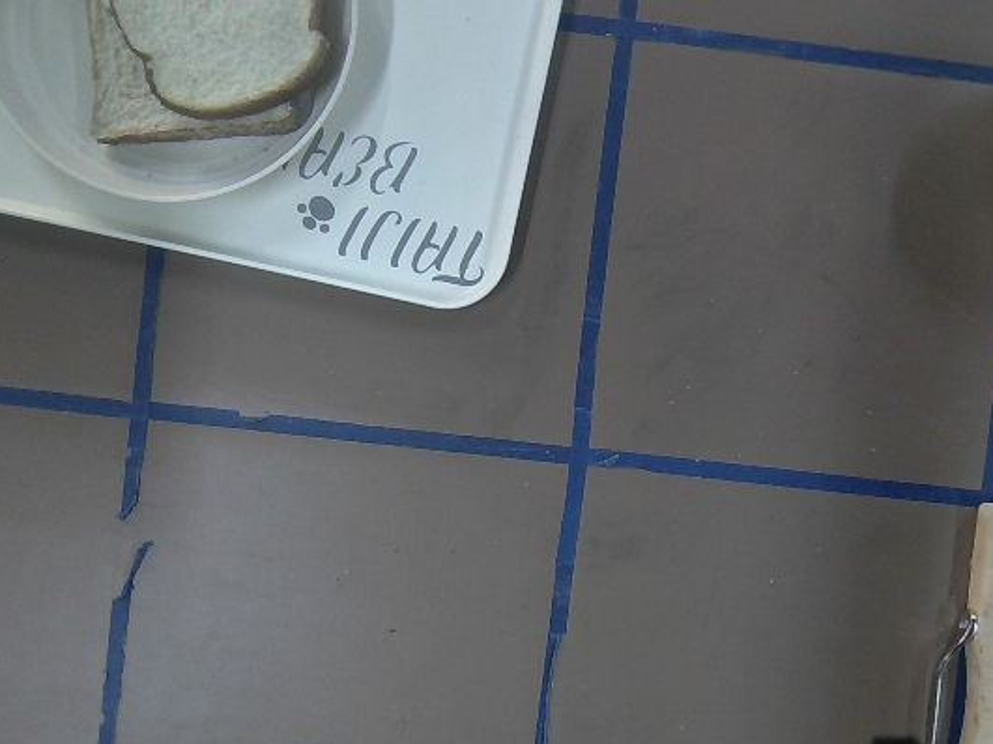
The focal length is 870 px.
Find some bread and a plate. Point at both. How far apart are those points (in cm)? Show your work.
Bread: pixel (221, 57), depth: about 43.7 cm
Plate: pixel (34, 42), depth: about 47.1 cm
Gap in the image plane: about 11.8 cm
Depth gap = 47.1 - 43.7 = 3.4 cm
Total distance = sqrt(gap in the image plane^2 + depth gap^2) = sqrt(11.8^2 + 3.4^2) = 12.3 cm
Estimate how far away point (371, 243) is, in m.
0.48
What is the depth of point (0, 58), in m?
0.47
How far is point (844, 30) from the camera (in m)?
0.48
